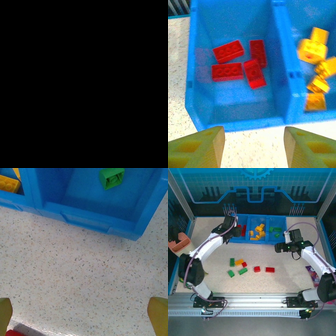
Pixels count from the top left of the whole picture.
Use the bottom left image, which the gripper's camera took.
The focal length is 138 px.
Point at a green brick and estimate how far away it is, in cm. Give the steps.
Pixel: (112, 176)
Edges: (99, 179), (122, 179)
Size in the image = 122 - 99 = 23 px
Real size ≈ 3.8 cm
Distance = focal length × real size / size in the image = 138 × 3.8 / 23 = 22.8 cm
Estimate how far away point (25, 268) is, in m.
0.25
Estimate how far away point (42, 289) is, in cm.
23.6
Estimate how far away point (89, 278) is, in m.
0.23
